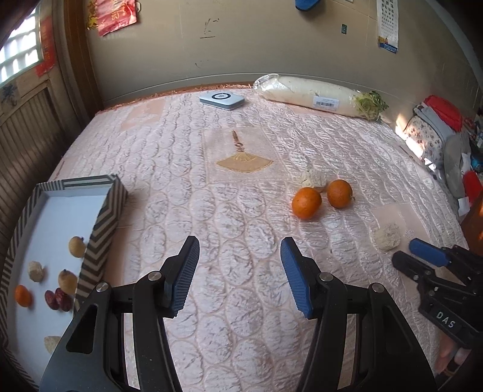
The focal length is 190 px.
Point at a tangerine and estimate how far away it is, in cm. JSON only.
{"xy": [307, 200], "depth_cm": 17.4}
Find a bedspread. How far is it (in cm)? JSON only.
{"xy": [215, 175], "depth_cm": 23.6}
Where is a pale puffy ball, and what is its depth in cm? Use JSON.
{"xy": [312, 178], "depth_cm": 21.0}
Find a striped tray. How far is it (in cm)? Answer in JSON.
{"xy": [94, 259], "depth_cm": 13.4}
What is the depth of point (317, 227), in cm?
18.6
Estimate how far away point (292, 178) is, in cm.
23.3
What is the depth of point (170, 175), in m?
0.236
